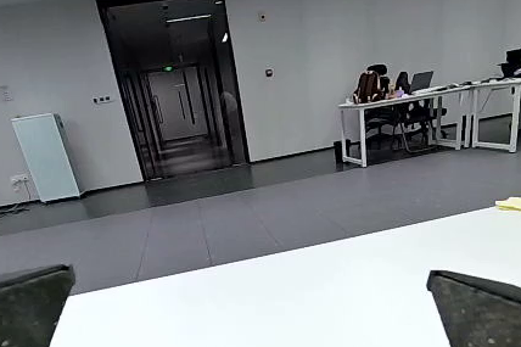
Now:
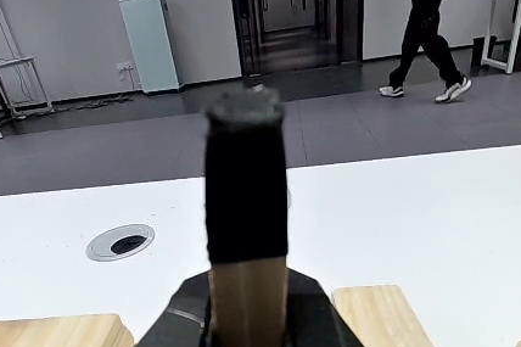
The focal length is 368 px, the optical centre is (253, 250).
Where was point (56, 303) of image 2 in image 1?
out of view
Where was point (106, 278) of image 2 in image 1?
out of view
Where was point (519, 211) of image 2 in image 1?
[304, 297]
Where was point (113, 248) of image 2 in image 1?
out of view
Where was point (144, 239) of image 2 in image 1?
out of view
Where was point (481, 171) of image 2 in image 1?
[288, 268]
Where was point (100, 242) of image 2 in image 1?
out of view
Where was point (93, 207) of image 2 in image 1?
out of view
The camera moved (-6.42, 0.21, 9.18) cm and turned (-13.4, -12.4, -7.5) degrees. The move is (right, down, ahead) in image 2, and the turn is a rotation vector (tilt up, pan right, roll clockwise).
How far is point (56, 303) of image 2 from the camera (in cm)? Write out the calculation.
In image 1: out of view, so can't triangulate
Depth ≈ 23.9 cm
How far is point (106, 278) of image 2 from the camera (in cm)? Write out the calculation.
In image 1: out of view, so can't triangulate
Depth ≈ 25.9 cm
